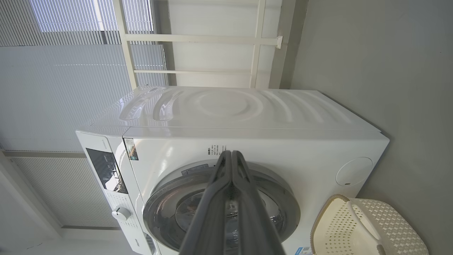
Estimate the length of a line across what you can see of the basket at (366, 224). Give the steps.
True size ~ 23.6 cm
Edge pixels: (314, 224), (408, 224)
Size in pixels = 408 - 314 = 94 px
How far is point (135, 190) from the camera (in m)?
0.478
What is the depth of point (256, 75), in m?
1.104
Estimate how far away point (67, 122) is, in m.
1.303
